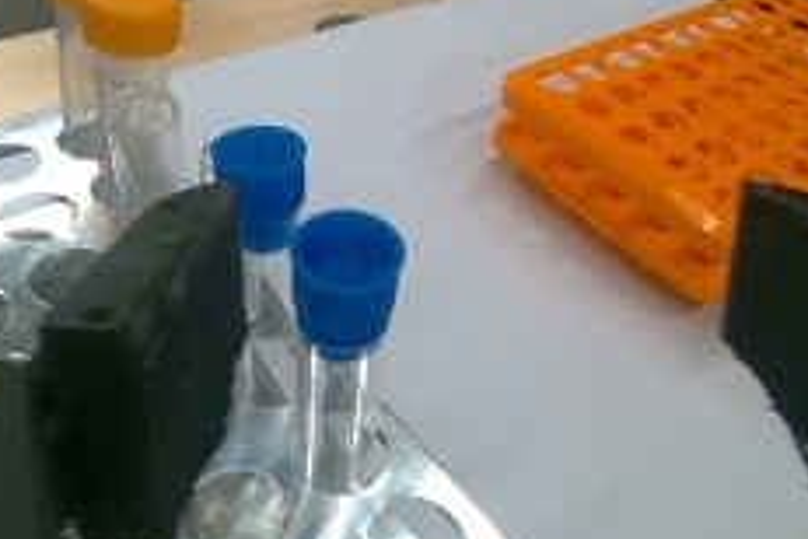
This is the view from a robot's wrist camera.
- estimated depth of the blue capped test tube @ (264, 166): 134 millimetres.
